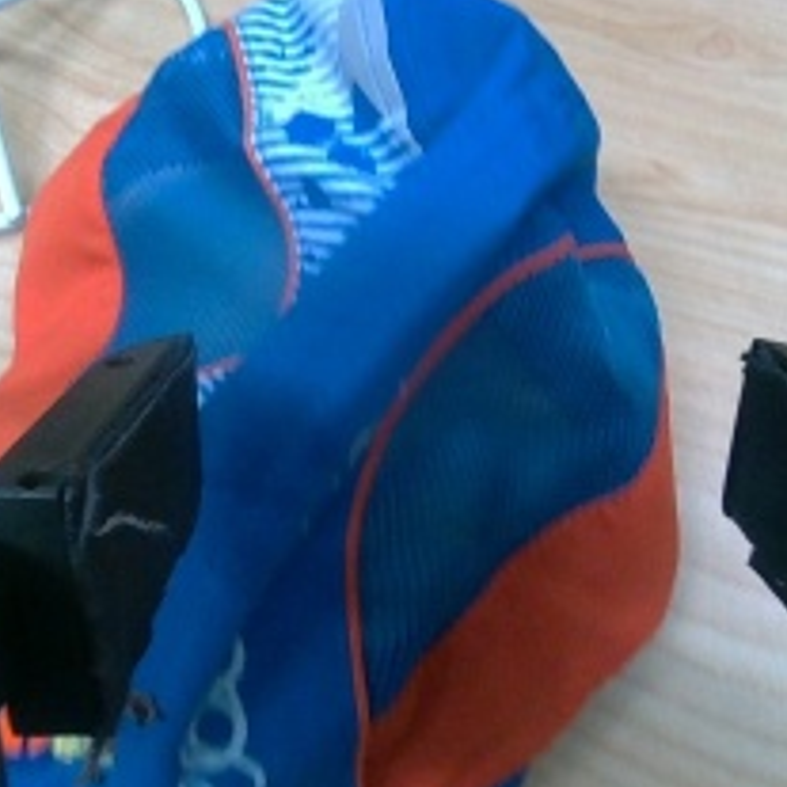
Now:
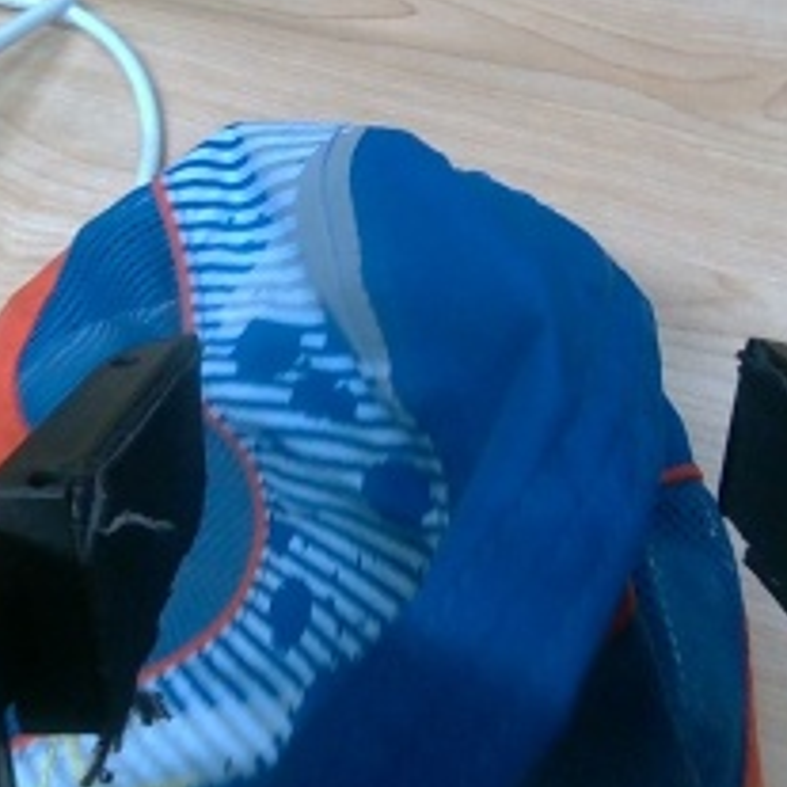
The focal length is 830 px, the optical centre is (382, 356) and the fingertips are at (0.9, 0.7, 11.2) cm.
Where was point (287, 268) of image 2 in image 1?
[327, 81]
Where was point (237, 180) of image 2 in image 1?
[288, 26]
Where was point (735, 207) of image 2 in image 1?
[670, 116]
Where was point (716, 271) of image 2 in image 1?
[654, 160]
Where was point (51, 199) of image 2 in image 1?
[114, 91]
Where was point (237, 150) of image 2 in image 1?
[289, 4]
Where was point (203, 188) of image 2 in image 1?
[262, 27]
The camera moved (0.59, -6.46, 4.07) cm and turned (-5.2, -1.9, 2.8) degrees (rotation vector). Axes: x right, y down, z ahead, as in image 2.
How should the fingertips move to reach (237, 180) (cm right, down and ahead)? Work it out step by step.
Same point in image 1: (288, 26)
Lens distortion: small
With the camera's turn undone = (288, 26) rotated by (5.2, 1.9, -2.8) degrees = (294, -59)
Disparity in y = -59 - 180 = -239 px
Pixels from centre = -59 - 356 = -415 px
Depth = (focal length * move down - pixels from centre * move ahead) / disparity = (830 * (-6.46) - (-415) * 4.07) / (-239) = (-5361.8 - (-1689.05)) / (-239) = -3672.75 / (-239) = 15.4 cm
Right of the camera = (x - centre x) * depth / focal length = (237 - 382) * 15.4 / 830 = -2.7 cm
Down from the camera = (y - centre y) * depth / focal length = (180 - 356) * 15.4 / 830 = -3.3 cm
Offset = (right, down, depth) - fingertips = (-2.7, -3.3, 15.4) - (0.9, 0.7, 11.2) = (-3.6, -4.0, 4.2) cm
Between the fingers? no
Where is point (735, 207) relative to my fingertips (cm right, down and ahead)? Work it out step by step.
Same point in image 1: (670, 116)
Lens distortion: small
With the camera's turn undone = (670, 116) rotated by (5.2, 1.9, -2.8) degrees = (697, 13)
Disparity in y = 13 - 207 = -194 px
Pixels from centre = 13 - 356 = -343 px
Depth = (focal length * move down - pixels from centre * move ahead) / disparity = (830 * (-6.46) - (-343) * 4.07) / (-194) = (-5361.8 - (-1396.01)) / (-194) = -3965.79 / (-194) = 20.4 cm
Right of the camera = (x - centre x) * depth / focal length = (735 - 382) * 20.4 / 830 = 8.7 cm
Down from the camera = (y - centre y) * depth / focal length = (207 - 356) * 20.4 / 830 = -3.7 cm
Offset = (right, down, depth) - fingertips = (8.7, -3.7, 20.4) - (0.9, 0.7, 11.2) = (7.8, -4.4, 9.2) cm
Between the fingers? no
